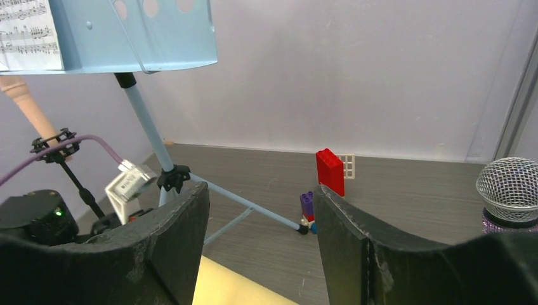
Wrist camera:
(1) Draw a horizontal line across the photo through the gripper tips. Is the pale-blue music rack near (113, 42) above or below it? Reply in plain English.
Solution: In the photo, the pale-blue music rack near (113, 42) is above the gripper tips.
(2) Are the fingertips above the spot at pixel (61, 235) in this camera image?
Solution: Yes.
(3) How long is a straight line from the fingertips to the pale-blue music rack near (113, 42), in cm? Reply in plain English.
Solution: The pale-blue music rack near (113, 42) is 29.3 centimetres away.
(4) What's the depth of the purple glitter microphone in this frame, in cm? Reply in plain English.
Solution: 22.8 centimetres from the camera.
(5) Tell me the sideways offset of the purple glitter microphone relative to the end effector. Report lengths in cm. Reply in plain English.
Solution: Something like 20.6 centimetres to the right.
